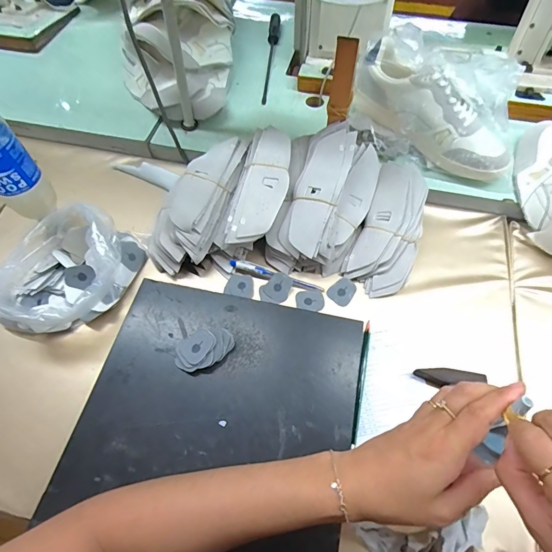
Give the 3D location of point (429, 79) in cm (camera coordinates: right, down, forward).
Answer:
(22.3, -28.6, 54.1)

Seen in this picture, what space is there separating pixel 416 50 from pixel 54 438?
2.402 ft

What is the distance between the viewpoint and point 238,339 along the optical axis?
0.46 m

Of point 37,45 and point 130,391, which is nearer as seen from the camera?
point 130,391

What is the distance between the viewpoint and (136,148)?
66.1 cm

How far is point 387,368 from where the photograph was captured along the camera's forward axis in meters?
0.47

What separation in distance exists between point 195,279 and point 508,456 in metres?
0.42

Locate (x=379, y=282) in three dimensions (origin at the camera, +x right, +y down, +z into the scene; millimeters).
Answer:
(142, 9, 514)

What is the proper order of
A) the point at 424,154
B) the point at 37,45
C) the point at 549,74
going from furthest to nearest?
the point at 37,45 → the point at 549,74 → the point at 424,154

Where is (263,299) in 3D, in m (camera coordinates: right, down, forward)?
(-0.017, 0.033, 0.515)

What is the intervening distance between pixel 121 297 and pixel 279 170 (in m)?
0.29

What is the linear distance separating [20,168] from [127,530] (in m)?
0.43

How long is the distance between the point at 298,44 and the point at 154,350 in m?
0.61

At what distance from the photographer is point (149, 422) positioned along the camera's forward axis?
417mm

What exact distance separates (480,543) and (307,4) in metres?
0.80

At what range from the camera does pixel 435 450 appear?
0.26m

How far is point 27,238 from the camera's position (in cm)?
48.7

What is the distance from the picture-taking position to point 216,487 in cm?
29.6

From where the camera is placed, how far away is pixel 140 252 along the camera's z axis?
1.790 feet

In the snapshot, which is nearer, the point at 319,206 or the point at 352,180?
the point at 319,206

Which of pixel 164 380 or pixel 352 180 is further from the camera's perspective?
pixel 352 180

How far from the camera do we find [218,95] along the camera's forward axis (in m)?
0.67

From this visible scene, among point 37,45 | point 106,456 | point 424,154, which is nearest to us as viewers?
point 106,456
